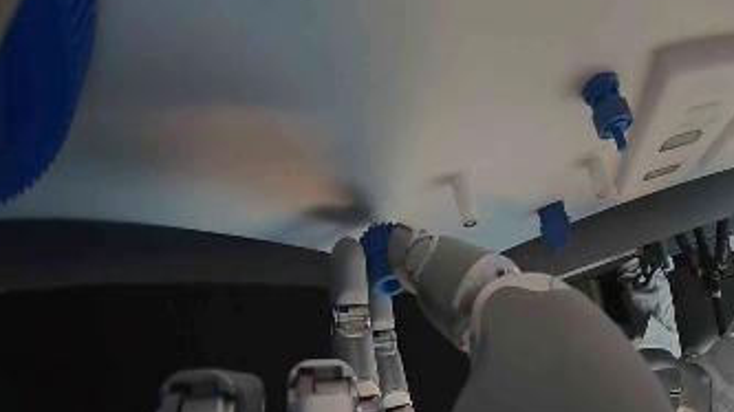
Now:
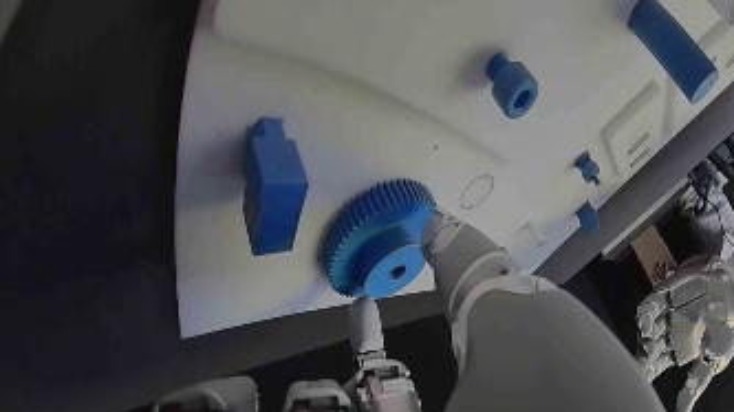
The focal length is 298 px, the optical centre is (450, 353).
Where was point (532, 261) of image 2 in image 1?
hidden
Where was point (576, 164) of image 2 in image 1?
[587, 90]
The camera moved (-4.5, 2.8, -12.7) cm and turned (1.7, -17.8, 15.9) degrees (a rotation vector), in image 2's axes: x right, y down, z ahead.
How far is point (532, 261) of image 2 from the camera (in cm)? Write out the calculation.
In image 1: hidden, so can't triangulate
Depth by eye ~ 36.0 cm
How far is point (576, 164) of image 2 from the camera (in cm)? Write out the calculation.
In image 1: (587, 90)
Lens distortion: too large to triangulate
Depth by eye ~ 19.8 cm
